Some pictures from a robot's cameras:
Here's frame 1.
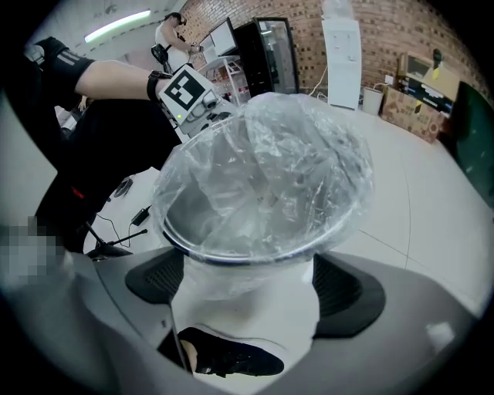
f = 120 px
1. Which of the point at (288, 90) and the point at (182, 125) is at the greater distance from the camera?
That would be the point at (288, 90).
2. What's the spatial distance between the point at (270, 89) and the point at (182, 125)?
About 1568 mm, straight-line.
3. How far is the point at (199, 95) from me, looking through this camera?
It's roughly 159 mm from the lens.
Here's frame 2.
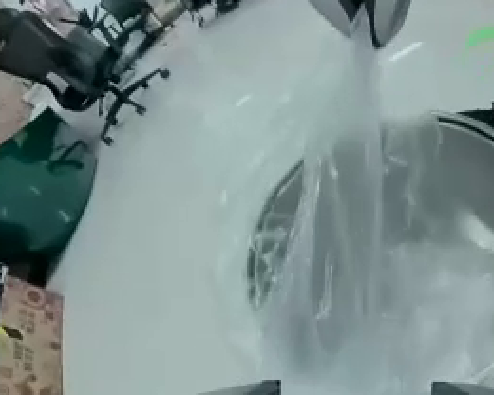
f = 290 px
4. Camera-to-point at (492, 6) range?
Maybe 646 mm.
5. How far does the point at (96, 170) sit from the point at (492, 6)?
About 2358 mm.
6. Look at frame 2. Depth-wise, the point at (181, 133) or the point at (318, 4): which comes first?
The point at (318, 4), I think.
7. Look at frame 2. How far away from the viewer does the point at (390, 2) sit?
The point at (390, 2) sits about 135 mm away.
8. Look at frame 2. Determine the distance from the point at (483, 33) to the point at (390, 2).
That's roughly 833 mm.
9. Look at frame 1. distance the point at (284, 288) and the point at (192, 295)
Best guess: 283 mm.
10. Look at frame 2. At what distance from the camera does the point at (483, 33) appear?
It's roughly 605 mm from the lens.
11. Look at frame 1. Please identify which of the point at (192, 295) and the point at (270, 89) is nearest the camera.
the point at (192, 295)
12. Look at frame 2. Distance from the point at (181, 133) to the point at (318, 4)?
Around 1255 mm, point to point.
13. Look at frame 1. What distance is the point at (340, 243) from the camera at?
I'd estimate 261 mm.
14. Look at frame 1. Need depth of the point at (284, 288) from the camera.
Around 244 mm.
